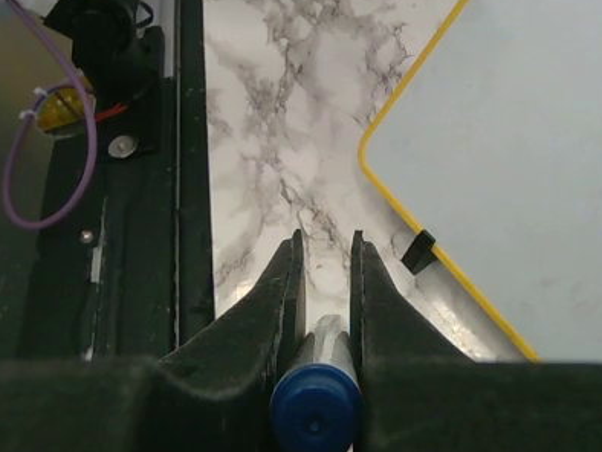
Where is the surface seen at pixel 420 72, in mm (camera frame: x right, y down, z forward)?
(91, -117, 444)

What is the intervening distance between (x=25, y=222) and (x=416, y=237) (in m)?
0.362

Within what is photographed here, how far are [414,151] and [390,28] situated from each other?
24.0 centimetres

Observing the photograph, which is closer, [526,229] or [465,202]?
[526,229]

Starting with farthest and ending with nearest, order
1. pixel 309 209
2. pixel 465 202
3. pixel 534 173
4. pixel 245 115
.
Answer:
pixel 245 115
pixel 309 209
pixel 465 202
pixel 534 173

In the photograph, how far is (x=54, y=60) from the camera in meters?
0.714

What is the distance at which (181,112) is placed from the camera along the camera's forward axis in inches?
24.54

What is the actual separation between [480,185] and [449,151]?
3.6 centimetres

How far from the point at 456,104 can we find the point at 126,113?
0.355 m

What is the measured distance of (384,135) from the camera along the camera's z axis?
0.464 metres

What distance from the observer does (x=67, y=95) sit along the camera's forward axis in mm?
664

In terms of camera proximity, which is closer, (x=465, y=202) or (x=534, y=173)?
(x=534, y=173)

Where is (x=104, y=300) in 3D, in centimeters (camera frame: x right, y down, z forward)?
(-15.9, 5.9, 51.0)

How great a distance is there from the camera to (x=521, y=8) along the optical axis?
39.0 centimetres

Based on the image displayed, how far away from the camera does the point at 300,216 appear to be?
515 mm

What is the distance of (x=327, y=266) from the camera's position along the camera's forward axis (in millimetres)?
482

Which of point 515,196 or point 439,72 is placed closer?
point 515,196

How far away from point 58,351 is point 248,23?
40.2 centimetres

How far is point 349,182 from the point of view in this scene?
1.716 ft

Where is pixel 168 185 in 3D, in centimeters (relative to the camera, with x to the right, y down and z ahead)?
(-12.2, -3.8, 56.8)

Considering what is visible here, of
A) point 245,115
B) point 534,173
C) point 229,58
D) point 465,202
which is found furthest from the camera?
point 229,58

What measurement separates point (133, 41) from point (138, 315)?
281 mm

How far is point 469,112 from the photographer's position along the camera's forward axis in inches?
16.30
